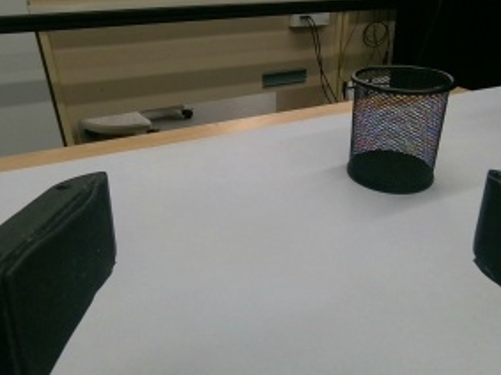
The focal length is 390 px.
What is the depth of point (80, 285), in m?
0.076
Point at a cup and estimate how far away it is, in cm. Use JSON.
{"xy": [399, 128], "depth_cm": 32.6}
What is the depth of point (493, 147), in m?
0.442
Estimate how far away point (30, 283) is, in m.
0.061
